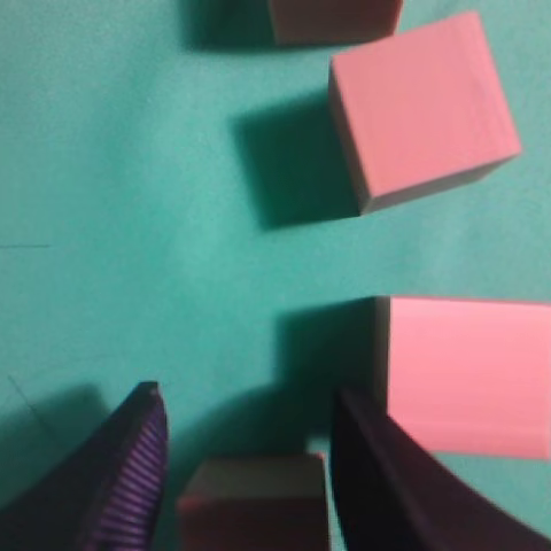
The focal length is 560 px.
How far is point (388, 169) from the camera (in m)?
0.115
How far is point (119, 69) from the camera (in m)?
0.150
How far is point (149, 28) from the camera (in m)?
0.149
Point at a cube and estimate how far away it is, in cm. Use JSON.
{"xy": [255, 498], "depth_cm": 10.6}
